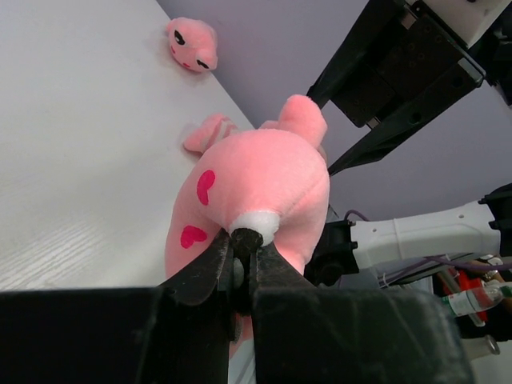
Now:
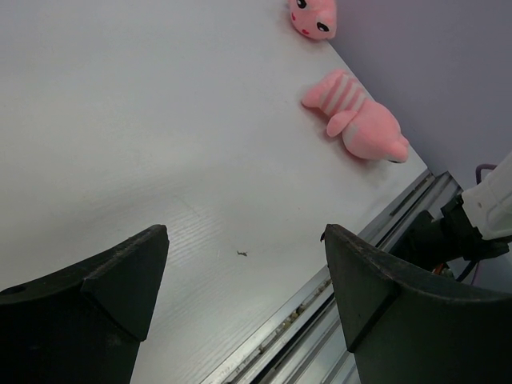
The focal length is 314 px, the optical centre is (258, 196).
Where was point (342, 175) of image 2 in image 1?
hidden
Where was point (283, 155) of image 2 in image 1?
[166, 208]
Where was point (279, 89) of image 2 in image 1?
[160, 133]
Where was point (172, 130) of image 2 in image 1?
[39, 204]
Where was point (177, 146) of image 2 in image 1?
[46, 222]
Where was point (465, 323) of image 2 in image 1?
on the gripper
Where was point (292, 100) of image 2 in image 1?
[174, 143]
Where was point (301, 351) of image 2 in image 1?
out of view
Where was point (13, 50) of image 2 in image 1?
out of view
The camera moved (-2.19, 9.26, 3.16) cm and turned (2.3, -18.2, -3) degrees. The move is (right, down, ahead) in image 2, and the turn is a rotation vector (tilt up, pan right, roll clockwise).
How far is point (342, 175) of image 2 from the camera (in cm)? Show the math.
In image 1: hidden, so can't triangulate
Depth ≈ 50.2 cm
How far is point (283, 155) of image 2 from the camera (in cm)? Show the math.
In image 1: (166, 208)
Lens distortion: small
With the camera's turn undone = (166, 208) rotated by (-2.3, 18.2, 3) degrees = (267, 218)
Disparity in y = 218 − 155 = 63 px
Pixels from centre = 218 − 196 = 22 px
Depth = (focal length × move down − pixels from centre × move ahead) ÷ disparity = (314 × 9.26 − 22 × 3.16) ÷ 63 = (2907.64 − 69.52) ÷ 63 = 2838.12 ÷ 63 = 45.0 cm
